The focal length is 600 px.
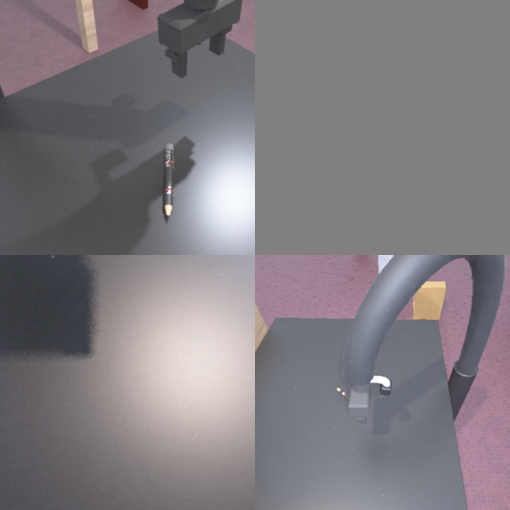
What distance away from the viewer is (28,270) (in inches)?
8.37

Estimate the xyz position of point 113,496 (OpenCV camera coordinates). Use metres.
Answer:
(-0.006, 0.045, 0.236)

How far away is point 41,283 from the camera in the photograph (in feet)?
0.702

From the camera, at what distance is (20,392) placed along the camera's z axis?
222mm

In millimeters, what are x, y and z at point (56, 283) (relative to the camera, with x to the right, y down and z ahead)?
(-25, -35, 215)

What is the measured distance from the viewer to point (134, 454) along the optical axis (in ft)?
0.763

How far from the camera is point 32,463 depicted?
0.229 m

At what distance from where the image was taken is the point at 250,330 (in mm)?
225

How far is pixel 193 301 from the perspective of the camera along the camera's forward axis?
8.69 inches

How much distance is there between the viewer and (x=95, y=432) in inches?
9.01

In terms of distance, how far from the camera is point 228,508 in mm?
242
